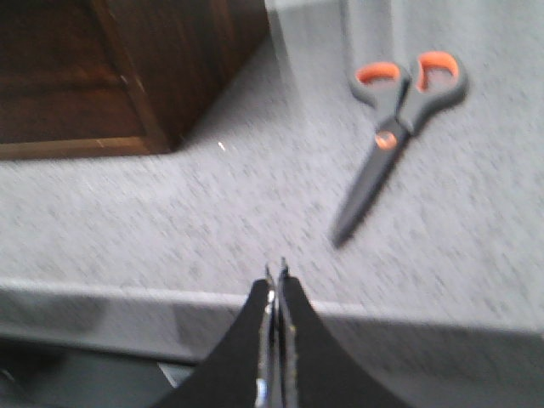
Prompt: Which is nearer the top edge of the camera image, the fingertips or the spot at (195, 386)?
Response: The fingertips are nearer the top of the camera image than the spot at (195, 386).

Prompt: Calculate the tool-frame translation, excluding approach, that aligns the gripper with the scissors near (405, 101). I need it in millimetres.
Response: The in-plane displacement from the gripper axis to the scissors near (405, 101) amounts to 84 millimetres to the right and 33 millimetres up.

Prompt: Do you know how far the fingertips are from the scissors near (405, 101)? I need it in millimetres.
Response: The scissors near (405, 101) lies roughly 192 millimetres from the fingertips.

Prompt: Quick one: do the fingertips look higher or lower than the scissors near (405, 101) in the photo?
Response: The fingertips are lower in the photo.

